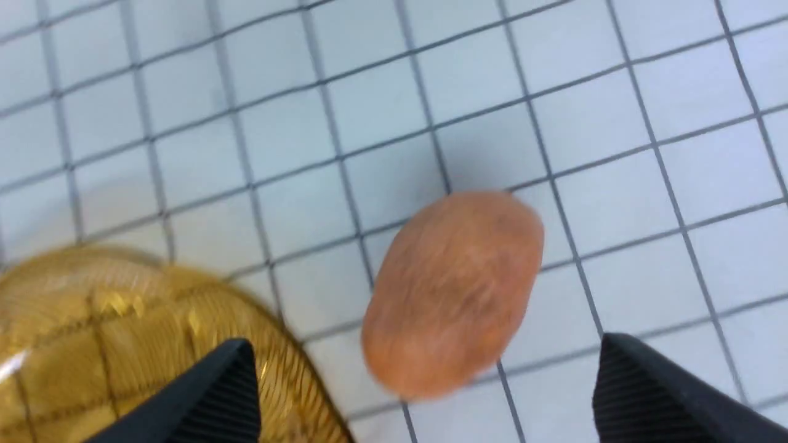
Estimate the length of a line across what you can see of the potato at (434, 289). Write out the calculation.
True size ≈ 5.7 cm
Edges: (379, 272), (523, 318)
Apparent size = √((523 - 379)² + (318 - 272)²) = 151 px
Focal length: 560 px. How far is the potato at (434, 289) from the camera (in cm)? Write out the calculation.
Distance = focal length × true size / apparent size = 560 × 5.7 / 151 = 21.1 cm
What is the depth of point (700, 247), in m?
0.24
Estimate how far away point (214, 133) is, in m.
0.28
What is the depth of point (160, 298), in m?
0.27
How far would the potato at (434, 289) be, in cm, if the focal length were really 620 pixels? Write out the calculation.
Distance = focal length × true size / apparent size = 620 × 5.7 / 151 = 23.4 cm
